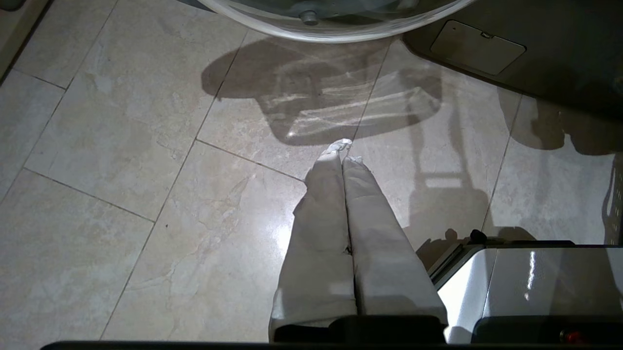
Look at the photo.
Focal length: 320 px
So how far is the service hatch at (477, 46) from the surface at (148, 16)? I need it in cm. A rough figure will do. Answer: 77
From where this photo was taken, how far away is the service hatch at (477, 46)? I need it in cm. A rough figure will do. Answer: 65
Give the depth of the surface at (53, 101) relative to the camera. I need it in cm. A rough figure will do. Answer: 74
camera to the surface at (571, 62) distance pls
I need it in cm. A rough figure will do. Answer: 60
